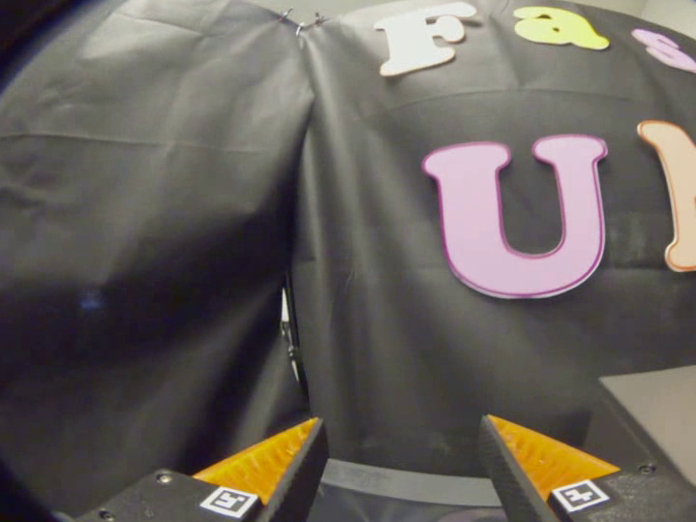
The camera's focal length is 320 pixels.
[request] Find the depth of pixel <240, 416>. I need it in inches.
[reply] Around 12.9 inches.
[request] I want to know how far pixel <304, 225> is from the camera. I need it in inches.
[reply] Its depth is about 13.7 inches.
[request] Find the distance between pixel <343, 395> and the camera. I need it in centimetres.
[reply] That's 30.5 centimetres.
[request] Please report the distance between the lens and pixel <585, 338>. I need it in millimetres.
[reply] Its depth is about 208 millimetres.
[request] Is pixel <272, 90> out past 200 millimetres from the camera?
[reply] Yes.
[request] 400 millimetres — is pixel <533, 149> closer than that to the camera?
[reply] Yes.
